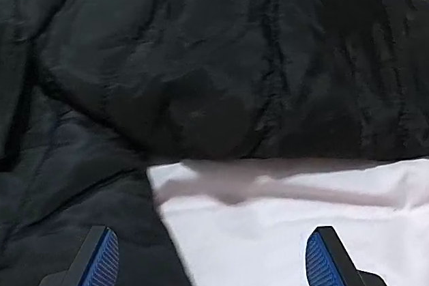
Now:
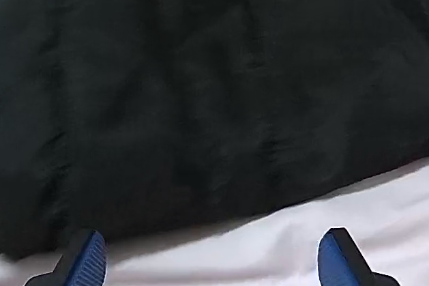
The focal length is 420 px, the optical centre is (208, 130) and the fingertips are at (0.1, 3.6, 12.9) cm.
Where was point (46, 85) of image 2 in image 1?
[263, 36]
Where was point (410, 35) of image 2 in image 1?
out of view
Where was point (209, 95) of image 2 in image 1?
[363, 72]
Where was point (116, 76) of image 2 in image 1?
[312, 43]
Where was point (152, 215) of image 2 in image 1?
[324, 144]
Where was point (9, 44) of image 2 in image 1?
out of view
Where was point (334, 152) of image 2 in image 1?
out of view
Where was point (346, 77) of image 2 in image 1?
out of view
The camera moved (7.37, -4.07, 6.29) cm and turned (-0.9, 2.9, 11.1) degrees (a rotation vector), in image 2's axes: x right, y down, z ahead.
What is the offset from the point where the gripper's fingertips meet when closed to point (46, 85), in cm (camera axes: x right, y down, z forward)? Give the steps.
Same point in image 1: (263, 36)
Lens distortion: large, but it mostly cancels out here
Corrected for the turn = (263, 36) rotated by (0.9, -2.9, -11.1) degrees = (222, 23)
Shift in x = 222 − 46 = 176 px
Pixels from centre = 222 − 208 = 14 px
Depth = (focal length × move right − pixels from centre × move ahead) / shift = (420 × 7.37 − 14 × 6.29) / 176 = (3095.4 − 88.06) / 176 = 3007.34 / 176 = 17.1 cm
Right of the camera ≈ -7.0 cm
Down from the camera ≈ -1.9 cm
Offset = (right, down, depth) − fingertips = (-7.0, -1.9, 17.1) − (0.1, 3.6, 12.9) = (-7.1, -5.5, 4.2) cm
If I closed now, would that point be between the fingertips? no
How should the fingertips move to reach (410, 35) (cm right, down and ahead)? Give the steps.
Same point in image 1: out of view, so can't triangulate
Estimated depth ≈ 19.7 cm
Right of the camera ≈ 10.6 cm
Down from the camera ≈ -5.0 cm
Offset = (right, down, depth) − fingertips = (10.6, -5.0, 19.7) − (0.1, 3.6, 12.9) = (10.5, -8.6, 6.8) cm
If I closed now, would that point be between the fingertips? no
